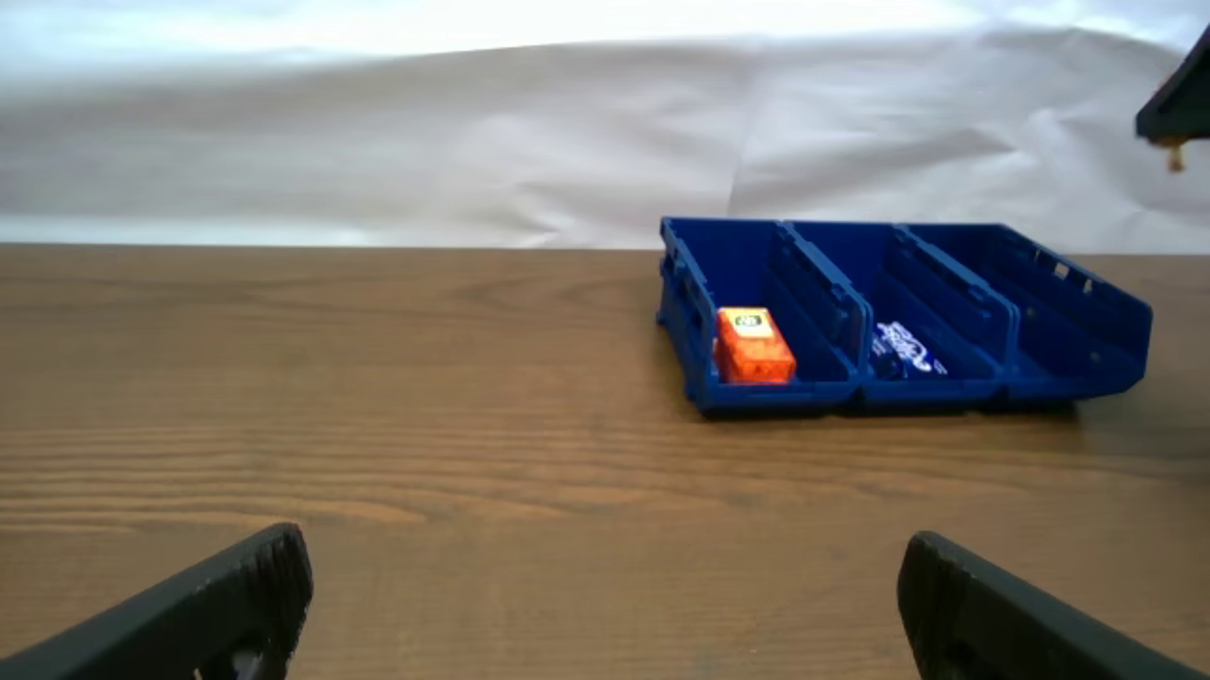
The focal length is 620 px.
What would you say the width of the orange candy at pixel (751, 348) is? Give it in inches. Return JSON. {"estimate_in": 1.8}
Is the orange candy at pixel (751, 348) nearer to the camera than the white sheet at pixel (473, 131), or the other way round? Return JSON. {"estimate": "orange candy"}
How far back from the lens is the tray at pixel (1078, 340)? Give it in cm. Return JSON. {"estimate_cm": 43.3}
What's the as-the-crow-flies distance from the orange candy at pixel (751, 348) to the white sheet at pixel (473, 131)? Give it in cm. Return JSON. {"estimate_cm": 33.0}
